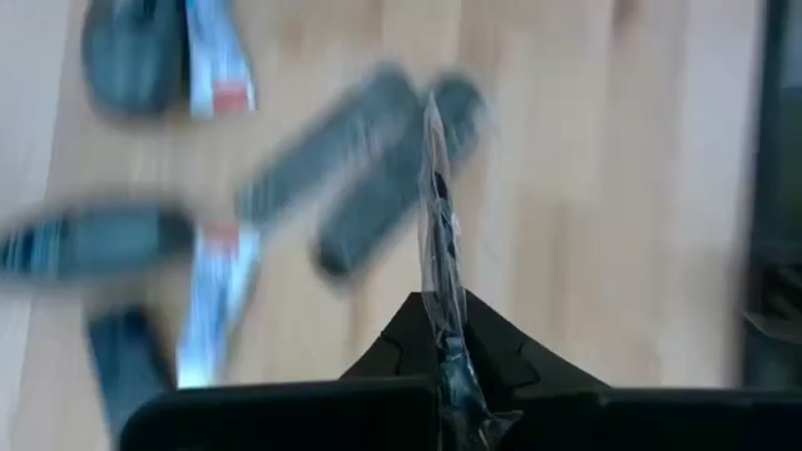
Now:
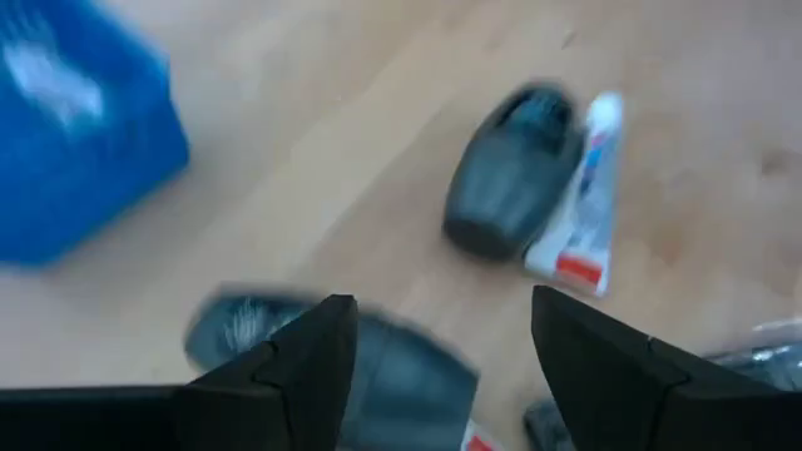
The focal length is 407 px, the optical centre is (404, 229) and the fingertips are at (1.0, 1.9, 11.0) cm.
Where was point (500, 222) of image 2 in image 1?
[135, 93]
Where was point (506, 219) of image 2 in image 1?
[140, 87]
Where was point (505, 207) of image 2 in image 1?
[134, 79]
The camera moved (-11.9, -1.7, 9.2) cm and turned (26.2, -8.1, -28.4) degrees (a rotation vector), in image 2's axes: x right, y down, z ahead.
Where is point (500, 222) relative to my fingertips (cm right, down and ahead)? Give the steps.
In image 1: (135, 93)
Lens distortion: small
Without the rotation = (135, 93) rotated by (-26.2, 8.1, 28.4) degrees = (269, 199)
Parallax in x = 269 - 500 = -231 px
Pixels from centre = 269 - 404 = -135 px
Depth = (focal length × move right - pixels from centre × move ahead) / parallax = (407 × (-11.9) - (-135) × 9.2) / (-231) = (-4843.3 - (-1242)) / (-231) = -3601.3 / (-231) = 15.6 cm
Right of the camera = (x - centre x) × depth / focal length = (500 - 404) × 15.6 / 407 = 3.7 cm
Down from the camera = (y - centre y) × depth / focal length = (222 - 229) × 15.6 / 407 = -0.3 cm
Offset = (right, down, depth) - fingertips = (3.7, -0.3, 15.6) - (1.0, 1.9, 11.0) = (2.7, -2.2, 4.6) cm
Would closing now pinch that exact spot? no
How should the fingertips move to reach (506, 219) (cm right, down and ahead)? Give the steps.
In image 1: (140, 87)
Lens distortion: small
Without the rotation = (140, 87) rotated by (-26.2, 8.1, 28.4) degrees = (275, 197)
Parallax in x = 275 - 506 = -231 px
Pixels from centre = 275 - 404 = -129 px
Depth = (focal length × move right - pixels from centre × move ahead) / parallax = (407 × (-11.9) - (-129) × 9.2) / (-231) = (-4843.3 - (-1186.8)) / (-231) = -3656.5 / (-231) = 15.8 cm
Right of the camera = (x - centre x) × depth / focal length = (506 - 404) × 15.8 / 407 = 4.0 cm
Down from the camera = (y - centre y) × depth / focal length = (219 - 229) × 15.8 / 407 = -0.4 cm
Offset = (right, down, depth) - fingertips = (4.0, -0.4, 15.8) - (1.0, 1.9, 11.0) = (3.0, -2.3, 4.8) cm
Would closing now pinch that exact spot? no
